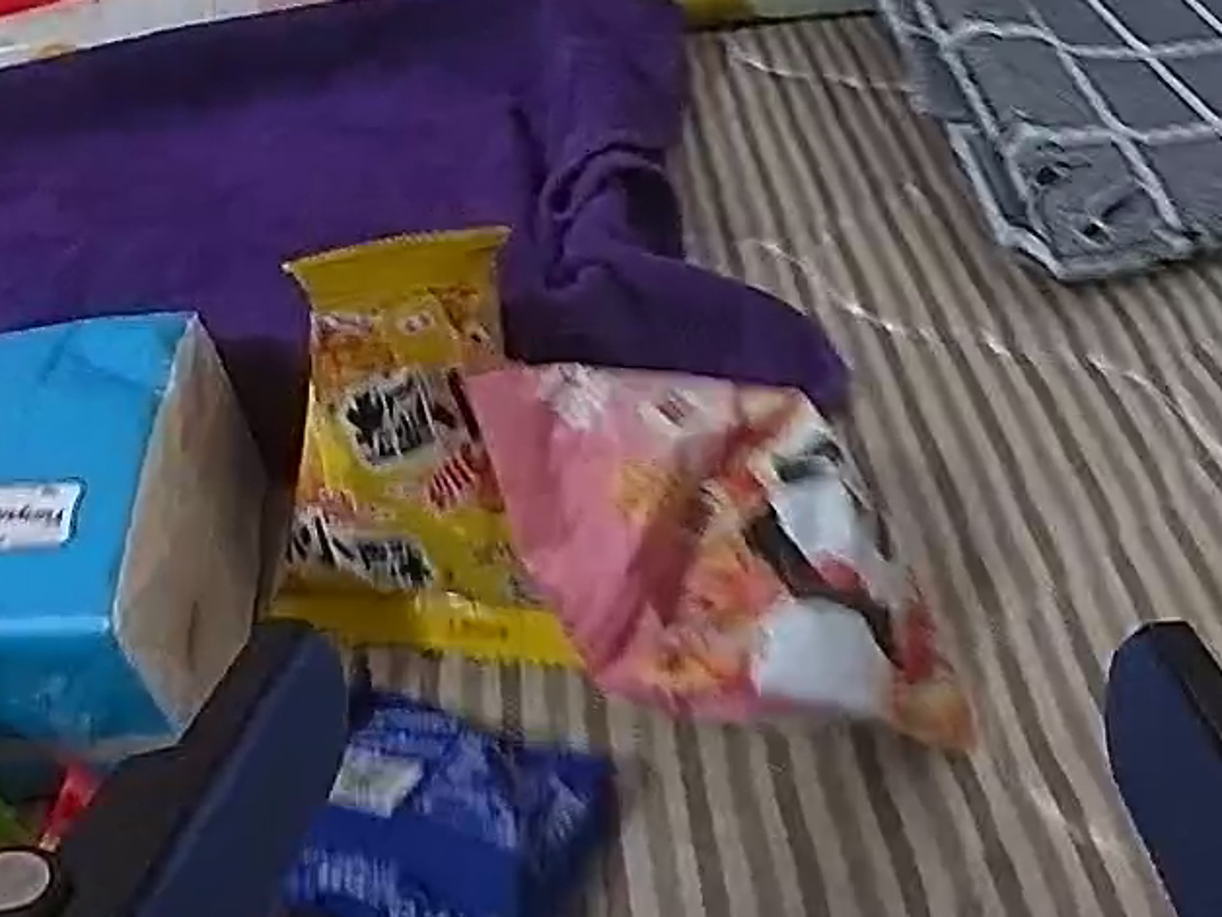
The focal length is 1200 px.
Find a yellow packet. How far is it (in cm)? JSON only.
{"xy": [394, 553], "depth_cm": 21.2}
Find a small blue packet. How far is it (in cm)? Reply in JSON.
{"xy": [458, 836], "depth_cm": 17.7}
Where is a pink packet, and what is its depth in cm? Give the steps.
Position in the image: (697, 528)
Edge pixels: (699, 717), (742, 385)
Size in pixels = √((742 − 699)² + (717 − 385)²) = 335 px
True size ≈ 5.6 cm
Distance from the camera = focal length × true size / size in pixels = 1200 × 5.6 / 335 = 20.1 cm
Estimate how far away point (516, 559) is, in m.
0.211
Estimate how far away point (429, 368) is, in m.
0.202
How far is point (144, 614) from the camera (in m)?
0.175
